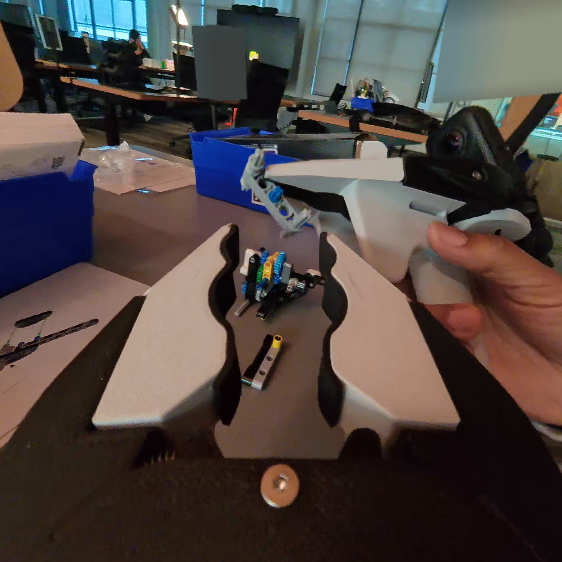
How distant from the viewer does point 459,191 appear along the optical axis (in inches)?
6.13

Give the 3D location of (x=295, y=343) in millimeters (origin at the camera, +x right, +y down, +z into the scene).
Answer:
(13, 54, 290)

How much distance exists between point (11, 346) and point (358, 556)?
0.28 m

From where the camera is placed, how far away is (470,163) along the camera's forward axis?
15.1 cm

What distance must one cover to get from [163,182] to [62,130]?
0.35 metres

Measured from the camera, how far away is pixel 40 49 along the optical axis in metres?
3.64

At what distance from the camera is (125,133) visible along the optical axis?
401.5 centimetres

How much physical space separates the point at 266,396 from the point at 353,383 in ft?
0.60

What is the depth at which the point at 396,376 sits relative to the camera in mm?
73

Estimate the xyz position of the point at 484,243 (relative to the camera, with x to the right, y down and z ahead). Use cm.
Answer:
(9.9, -1.8, 15.5)

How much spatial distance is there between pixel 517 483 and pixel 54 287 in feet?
1.16

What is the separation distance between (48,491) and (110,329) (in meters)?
0.04

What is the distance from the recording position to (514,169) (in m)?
0.20

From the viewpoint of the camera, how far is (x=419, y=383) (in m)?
0.07

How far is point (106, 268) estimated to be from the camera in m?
0.34

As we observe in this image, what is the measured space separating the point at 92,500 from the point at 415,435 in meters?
0.06

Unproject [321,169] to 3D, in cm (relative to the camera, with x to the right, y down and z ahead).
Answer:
(1.8, -5.1, 14.6)

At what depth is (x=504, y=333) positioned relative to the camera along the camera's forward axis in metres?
0.17
